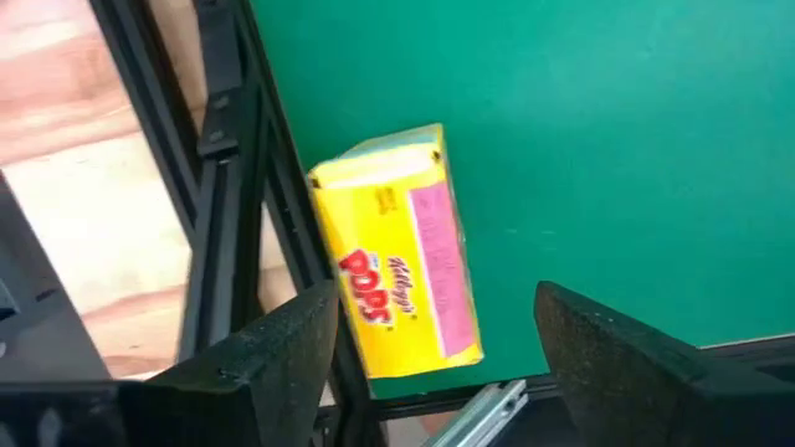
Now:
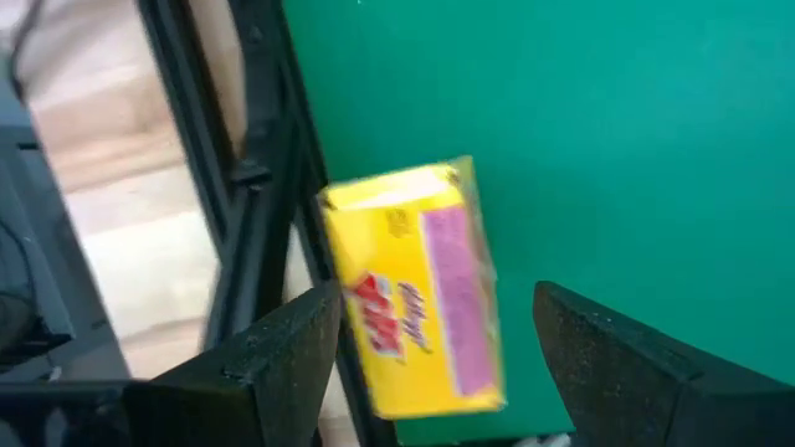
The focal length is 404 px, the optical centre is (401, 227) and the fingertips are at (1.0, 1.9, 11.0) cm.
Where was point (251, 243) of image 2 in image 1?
[224, 222]
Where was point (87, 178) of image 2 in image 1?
[26, 149]
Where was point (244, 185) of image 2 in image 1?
[212, 160]
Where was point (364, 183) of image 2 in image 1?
[351, 161]
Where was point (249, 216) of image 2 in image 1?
[219, 193]
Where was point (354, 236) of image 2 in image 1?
[343, 215]
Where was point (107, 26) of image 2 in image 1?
out of view
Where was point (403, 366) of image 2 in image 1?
[390, 332]
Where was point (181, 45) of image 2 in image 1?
[126, 2]
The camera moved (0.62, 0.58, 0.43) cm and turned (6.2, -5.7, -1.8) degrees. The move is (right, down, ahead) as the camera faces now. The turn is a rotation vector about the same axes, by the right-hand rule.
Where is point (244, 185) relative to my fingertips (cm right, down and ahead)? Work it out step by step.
Same point in image 1: (212, 160)
Lens distortion: small
With the camera's turn undone = (212, 160) rotated by (-6.2, 5.7, 1.8) degrees = (262, 201)
Disparity in x = 262 - 244 = 18 px
Pixels from centre = 262 - 401 = -139 px
Depth = (focal length * move right - pixels from centre * move ahead) / disparity = (404 * 0.62 - (-139) * 0.43) / 18 = (250.48 - (-59.77)) / 18 = 310.25 / 18 = 17.2 cm
Right of the camera = (x - centre x) * depth / focal length = (244 - 401) * 17.2 / 404 = -6.7 cm
Down from the camera = (y - centre y) * depth / focal length = (185 - 227) * 17.2 / 404 = -1.8 cm
Offset = (right, down, depth) - fingertips = (-6.7, -1.8, 17.2) - (1.0, 1.9, 11.0) = (-7.7, -3.7, 6.2) cm
Would closing now pinch that exact spot? no
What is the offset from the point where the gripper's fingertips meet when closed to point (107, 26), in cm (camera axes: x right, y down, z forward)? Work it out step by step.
Same point in image 1: out of view, so can't triangulate
Estimated depth ≈ 22.1 cm
Right of the camera ≈ -16.3 cm
Down from the camera ≈ -11.1 cm
Offset = (right, down, depth) - fingertips = (-16.3, -11.1, 22.1) - (1.0, 1.9, 11.0) = (-17.3, -13.0, 11.1) cm
Would closing now pinch that exact spot? no
